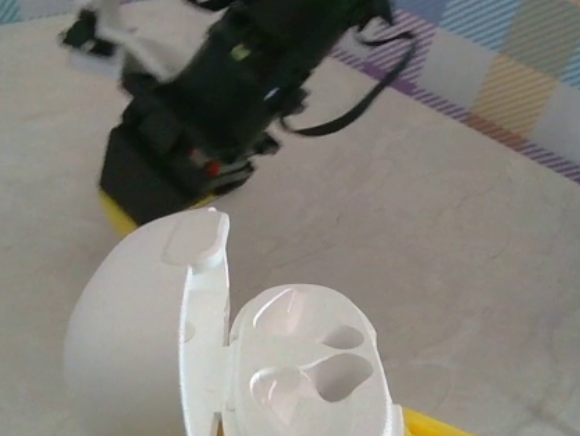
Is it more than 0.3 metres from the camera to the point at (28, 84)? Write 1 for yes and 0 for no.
1
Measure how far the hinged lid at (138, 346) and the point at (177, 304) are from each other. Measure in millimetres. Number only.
6
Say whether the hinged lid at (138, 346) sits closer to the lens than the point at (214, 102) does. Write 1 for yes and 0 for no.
1
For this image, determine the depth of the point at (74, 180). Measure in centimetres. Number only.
45.2
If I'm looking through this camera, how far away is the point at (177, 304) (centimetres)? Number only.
6.1
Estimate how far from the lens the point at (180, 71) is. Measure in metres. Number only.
0.306
